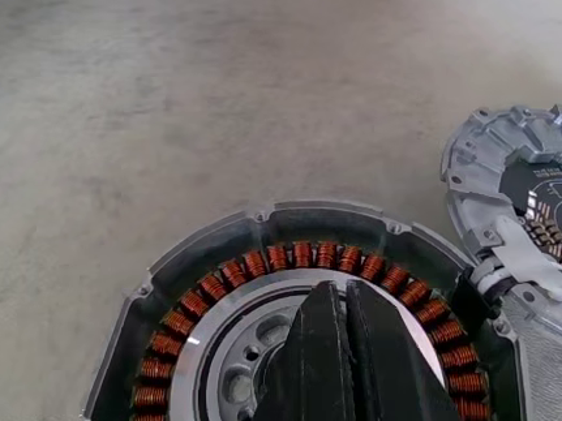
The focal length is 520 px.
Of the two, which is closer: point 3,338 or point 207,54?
point 3,338

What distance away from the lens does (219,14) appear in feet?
0.699

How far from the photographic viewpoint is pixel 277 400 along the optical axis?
6.9 cm

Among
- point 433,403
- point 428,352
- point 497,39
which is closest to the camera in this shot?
point 433,403

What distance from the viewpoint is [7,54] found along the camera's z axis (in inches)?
8.01

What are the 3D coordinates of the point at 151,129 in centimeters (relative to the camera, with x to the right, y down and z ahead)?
(-4.4, -2.8, 17.5)

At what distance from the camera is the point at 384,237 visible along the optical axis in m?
0.123

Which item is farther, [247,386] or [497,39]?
[497,39]

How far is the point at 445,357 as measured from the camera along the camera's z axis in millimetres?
105

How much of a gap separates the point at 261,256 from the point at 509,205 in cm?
6.1

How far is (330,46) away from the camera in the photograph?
19.7 centimetres

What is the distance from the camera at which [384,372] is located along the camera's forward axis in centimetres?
7.1

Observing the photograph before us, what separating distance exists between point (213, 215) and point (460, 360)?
8.0 centimetres

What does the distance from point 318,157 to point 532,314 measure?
0.273 ft

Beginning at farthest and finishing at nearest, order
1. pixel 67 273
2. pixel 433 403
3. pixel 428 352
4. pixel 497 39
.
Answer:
pixel 497 39 > pixel 67 273 > pixel 428 352 > pixel 433 403

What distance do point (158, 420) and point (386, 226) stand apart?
6.6 cm

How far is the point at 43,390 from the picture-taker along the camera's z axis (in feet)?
0.398

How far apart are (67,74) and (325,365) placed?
16.8 centimetres

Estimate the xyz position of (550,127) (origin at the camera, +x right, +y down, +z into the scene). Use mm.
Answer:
(78, -24, 146)

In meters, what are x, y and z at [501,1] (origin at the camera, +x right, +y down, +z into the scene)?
(0.091, -0.086, 0.209)

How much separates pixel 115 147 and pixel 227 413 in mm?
102

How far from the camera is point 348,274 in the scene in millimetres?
114

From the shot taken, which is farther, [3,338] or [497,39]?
[497,39]
